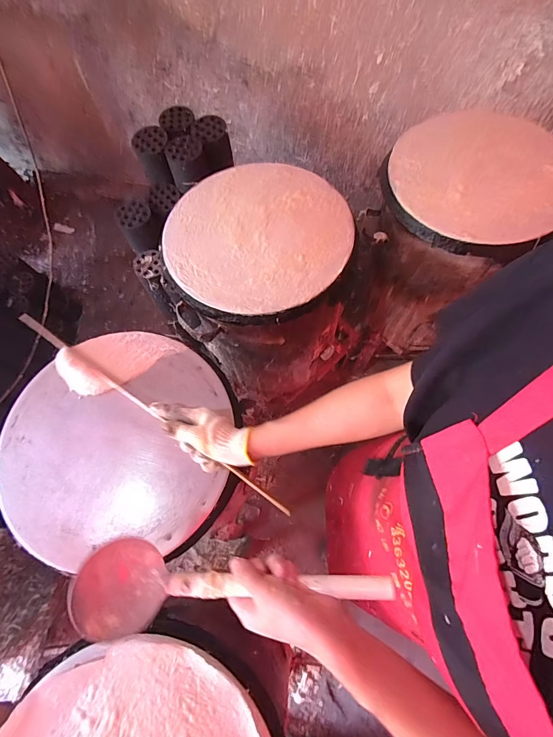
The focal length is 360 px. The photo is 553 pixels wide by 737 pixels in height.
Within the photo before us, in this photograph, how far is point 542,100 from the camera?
112.9 cm

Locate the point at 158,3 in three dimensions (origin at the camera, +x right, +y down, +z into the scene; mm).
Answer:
(-351, -1084, 1054)

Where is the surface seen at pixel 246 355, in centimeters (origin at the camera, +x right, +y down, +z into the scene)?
(-7.2, -3.2, 86.3)

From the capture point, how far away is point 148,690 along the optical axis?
461 millimetres

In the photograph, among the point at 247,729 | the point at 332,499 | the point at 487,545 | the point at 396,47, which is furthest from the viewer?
the point at 396,47

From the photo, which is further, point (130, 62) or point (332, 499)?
point (130, 62)

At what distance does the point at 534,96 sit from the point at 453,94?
0.245m

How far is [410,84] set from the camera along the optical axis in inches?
44.87

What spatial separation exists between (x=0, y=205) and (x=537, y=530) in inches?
81.23

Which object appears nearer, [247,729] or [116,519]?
[247,729]

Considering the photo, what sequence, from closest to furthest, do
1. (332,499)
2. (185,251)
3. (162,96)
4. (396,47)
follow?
(185,251), (332,499), (396,47), (162,96)

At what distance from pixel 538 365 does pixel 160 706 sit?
0.581 meters

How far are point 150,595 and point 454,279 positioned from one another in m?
0.825

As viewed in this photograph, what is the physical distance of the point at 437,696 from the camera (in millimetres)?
294

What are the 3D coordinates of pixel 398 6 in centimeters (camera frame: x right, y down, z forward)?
(33.5, -99.7, 97.9)

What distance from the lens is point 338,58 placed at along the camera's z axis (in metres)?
1.108

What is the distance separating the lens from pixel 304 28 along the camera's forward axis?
1048mm

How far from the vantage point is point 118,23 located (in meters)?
1.123

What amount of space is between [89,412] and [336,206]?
0.608m

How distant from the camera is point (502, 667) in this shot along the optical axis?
0.691 feet

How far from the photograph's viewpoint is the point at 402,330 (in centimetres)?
109.2

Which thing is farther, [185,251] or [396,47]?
[396,47]

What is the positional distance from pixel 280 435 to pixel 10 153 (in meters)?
2.143
